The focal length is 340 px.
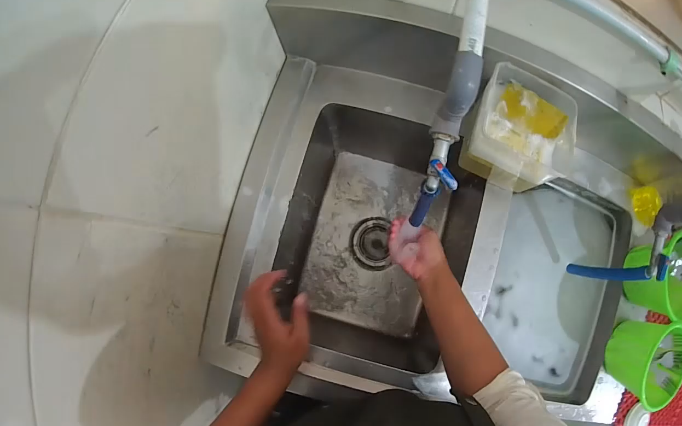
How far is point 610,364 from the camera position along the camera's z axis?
44.8 centimetres

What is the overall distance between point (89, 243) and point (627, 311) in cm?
86.0

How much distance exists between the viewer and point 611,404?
452 millimetres

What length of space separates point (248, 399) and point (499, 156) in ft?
1.557

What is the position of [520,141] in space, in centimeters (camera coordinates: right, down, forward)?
(25.8, -11.4, 43.3)

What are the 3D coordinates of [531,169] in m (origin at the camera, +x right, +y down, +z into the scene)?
(0.279, -0.074, 0.437)

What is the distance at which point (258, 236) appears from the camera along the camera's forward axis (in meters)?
0.533

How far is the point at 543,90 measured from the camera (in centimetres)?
40.6

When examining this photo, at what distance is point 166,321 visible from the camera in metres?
0.388

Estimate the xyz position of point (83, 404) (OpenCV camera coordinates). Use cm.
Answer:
(-26.6, 18.0, 22.3)

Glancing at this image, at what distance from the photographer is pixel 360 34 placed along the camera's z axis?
47.0cm

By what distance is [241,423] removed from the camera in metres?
0.338

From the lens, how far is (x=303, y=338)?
1.301ft

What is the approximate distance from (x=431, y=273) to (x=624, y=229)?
0.488m

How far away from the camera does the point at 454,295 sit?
18.09 inches

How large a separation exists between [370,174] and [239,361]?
1.715ft

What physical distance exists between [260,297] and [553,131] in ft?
1.569
